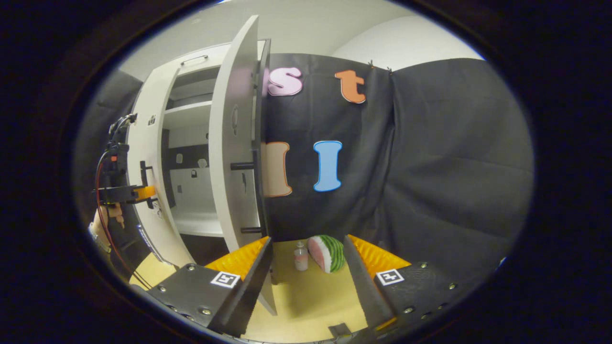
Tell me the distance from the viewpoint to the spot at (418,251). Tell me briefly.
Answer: 57.0 centimetres.
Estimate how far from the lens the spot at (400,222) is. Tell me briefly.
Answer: I'd say 73.4 centimetres.
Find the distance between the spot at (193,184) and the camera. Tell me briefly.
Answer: Looks like 54.9 centimetres.
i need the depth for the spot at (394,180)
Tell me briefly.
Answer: The camera is 78.4 centimetres from the spot at (394,180).
